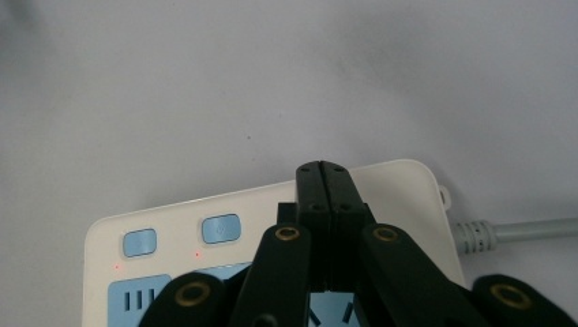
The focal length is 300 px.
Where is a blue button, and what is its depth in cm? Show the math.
Location: (221, 228)
Opposite edges: (219, 217), (223, 241)
Apparent span = √((223 - 219)² + (241 - 217)²) = 24 px
Physical span ≈ 1.1 cm
Distance from the camera = focal length · physical span / apparent span = 300 · 1.1 / 24 = 13.8 cm
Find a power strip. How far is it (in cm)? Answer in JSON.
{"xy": [147, 245], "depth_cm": 13.8}
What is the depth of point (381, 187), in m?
0.119
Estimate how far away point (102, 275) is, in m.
0.140
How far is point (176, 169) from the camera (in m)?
0.177
